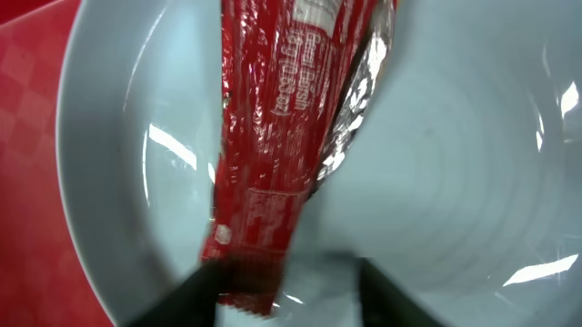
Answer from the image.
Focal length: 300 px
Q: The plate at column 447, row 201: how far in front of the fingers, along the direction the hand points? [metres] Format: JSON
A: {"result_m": 0.009}
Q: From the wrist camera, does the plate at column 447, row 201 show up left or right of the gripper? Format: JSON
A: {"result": "right"}
